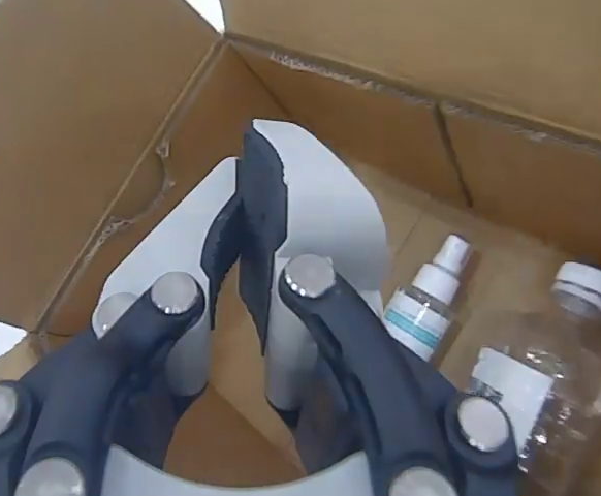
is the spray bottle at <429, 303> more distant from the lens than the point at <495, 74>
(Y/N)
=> Y
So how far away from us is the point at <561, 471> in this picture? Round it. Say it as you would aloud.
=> twelve inches
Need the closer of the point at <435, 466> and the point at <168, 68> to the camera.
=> the point at <435, 466>
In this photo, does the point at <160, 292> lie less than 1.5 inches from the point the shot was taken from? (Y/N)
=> N
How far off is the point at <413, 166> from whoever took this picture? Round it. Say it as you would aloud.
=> thirteen inches
